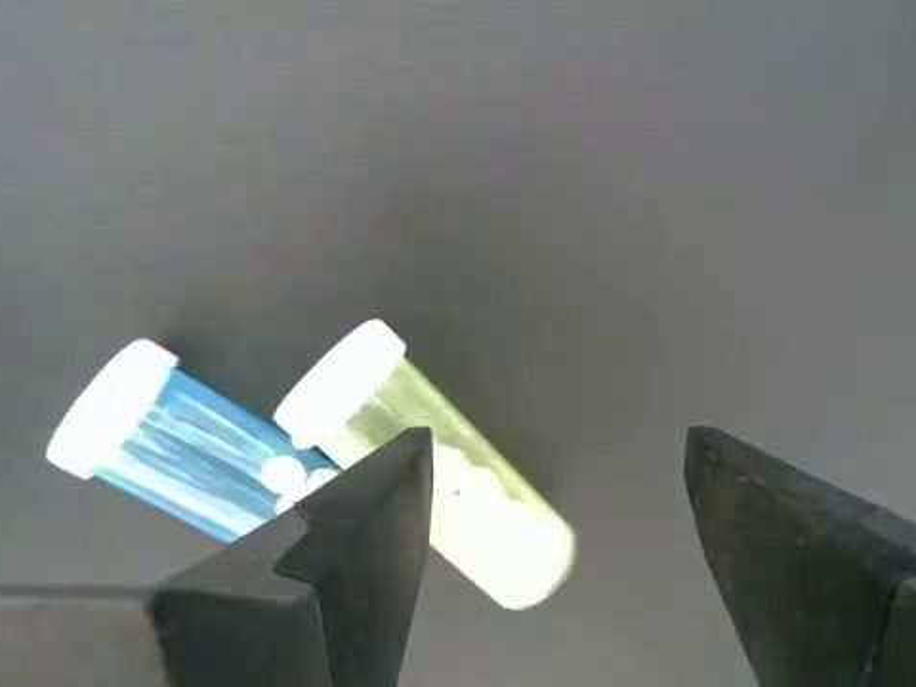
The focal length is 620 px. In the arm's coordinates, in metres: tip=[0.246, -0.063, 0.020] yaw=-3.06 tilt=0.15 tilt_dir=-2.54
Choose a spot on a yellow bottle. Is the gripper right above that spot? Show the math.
Yellow bottle: pixel (451, 500)
Where the gripper would land: (521, 394)
Offset right in the picture ≈ -0.017 m
Offset up in the picture ≈ -0.016 m
Picture right, in the arm's axes = (cos(yaw), sin(yaw)) = (cos(-3.06), sin(-3.06)) = (-0.997, -0.082)
Picture up, in the arm's axes = (-sin(yaw), cos(yaw)) = (0.082, -0.997)
Move = offset right × picture right + offset up × picture up = -0.017 × (-0.997, -0.082) + (-0.016) × (0.082, -0.997) = (0.016, 0.017) m
New position = tip + move = (0.246, -0.063) + (0.016, 0.017) = (0.262, -0.046) m
Distance to move = √(0.016² + 0.017²) = 0.023 m
Lined up (within 0.02 m)? 0.023 ≥ 0.02, so no
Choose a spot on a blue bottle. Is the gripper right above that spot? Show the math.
Blue bottle: pixel (166, 443)
Where the gripper would land: (521, 394)
Offset right in the picture ≈ -0.070 m
Offset up in the picture ≈ 0.000 m
Picture right, in the arm's axes = (cos(yaw), sin(yaw)) = (cos(-3.06), sin(-3.06)) = (-0.997, -0.082)
Picture up, in the arm's axes = (-sin(yaw), cos(yaw)) = (0.082, -0.997)
Move = offset right × picture right + offset up × picture up = -0.070 × (-0.997, -0.082) + 0.000 × (0.082, -0.997) = (0.070, 0.006) m
New position = tip + move = (0.246, -0.063) + (0.070, 0.006) = (0.316, -0.057) m
Distance to move = √(0.070² + 0.006²) = 0.070 m
Lined up (within 0.02 m)? 0.070 ≥ 0.02, so no
